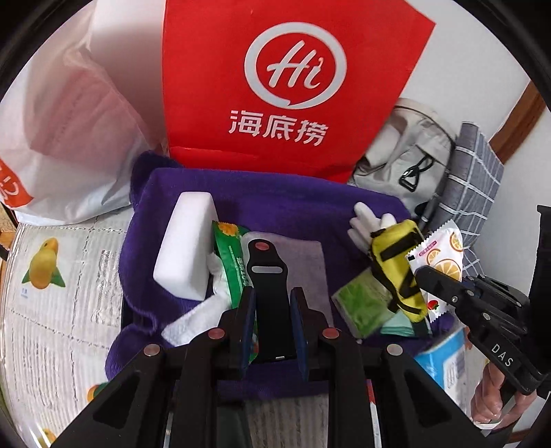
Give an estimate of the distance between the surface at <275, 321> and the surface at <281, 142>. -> 16.8 centimetres.
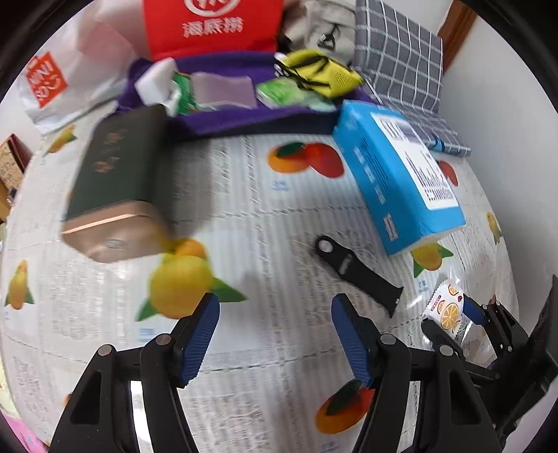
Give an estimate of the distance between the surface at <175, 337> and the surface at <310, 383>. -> 11.2 centimetres.
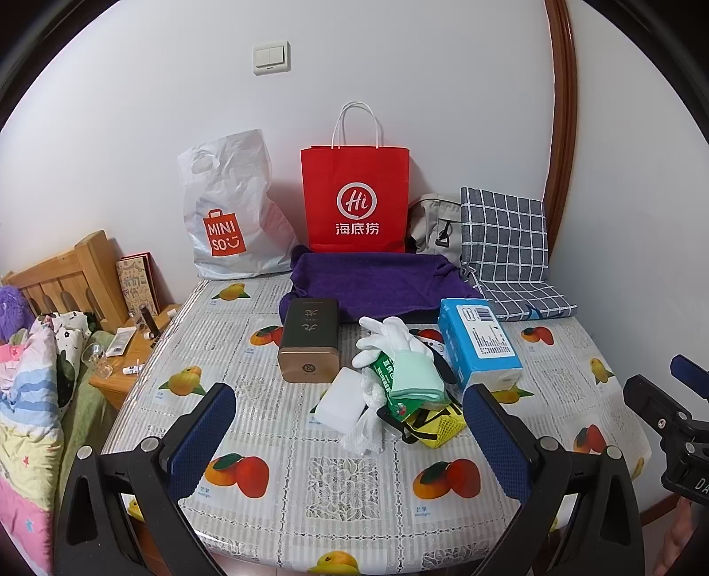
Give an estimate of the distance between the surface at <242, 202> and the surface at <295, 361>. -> 32.4 centimetres.
